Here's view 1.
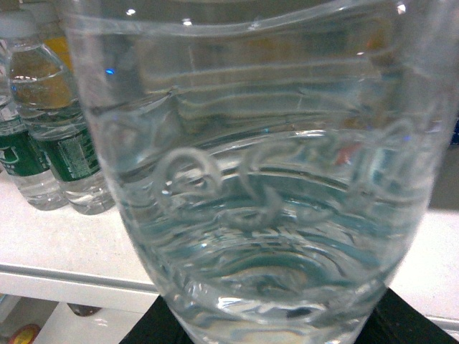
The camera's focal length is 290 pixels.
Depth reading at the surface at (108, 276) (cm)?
29.4 cm
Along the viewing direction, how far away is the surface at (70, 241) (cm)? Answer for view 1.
33.3 cm
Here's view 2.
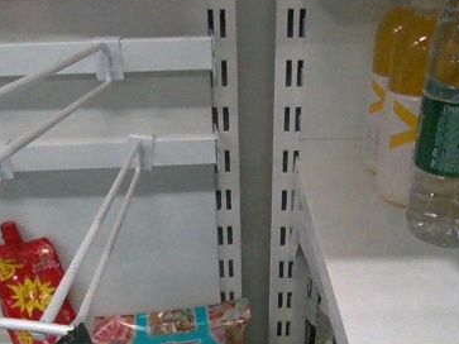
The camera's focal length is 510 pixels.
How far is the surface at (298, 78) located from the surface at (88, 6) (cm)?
21.4 cm
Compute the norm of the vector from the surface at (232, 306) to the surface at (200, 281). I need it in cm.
5.2 cm
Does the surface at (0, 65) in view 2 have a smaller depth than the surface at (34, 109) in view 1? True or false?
false
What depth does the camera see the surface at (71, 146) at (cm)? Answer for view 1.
29.6 cm
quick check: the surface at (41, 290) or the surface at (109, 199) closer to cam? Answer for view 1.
the surface at (41, 290)
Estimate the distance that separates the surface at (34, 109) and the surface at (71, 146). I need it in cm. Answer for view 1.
4.6 cm
